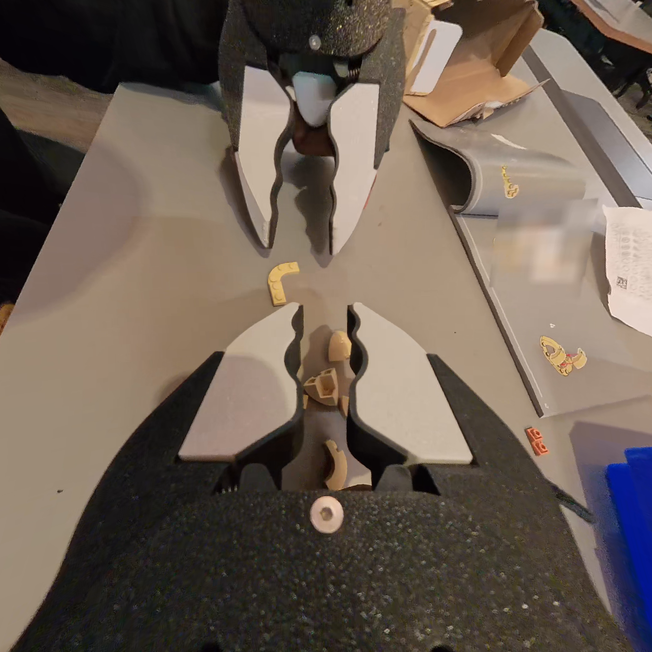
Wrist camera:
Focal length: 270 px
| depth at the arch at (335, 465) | 14.4 cm |
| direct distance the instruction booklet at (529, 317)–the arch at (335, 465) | 20.2 cm |
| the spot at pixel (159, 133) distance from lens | 22.1 cm |
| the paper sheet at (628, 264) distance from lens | 27.7 cm |
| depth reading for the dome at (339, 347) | 17.4 cm |
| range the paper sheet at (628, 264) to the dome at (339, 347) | 32.4 cm |
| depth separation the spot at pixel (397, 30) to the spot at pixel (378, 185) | 11.7 cm |
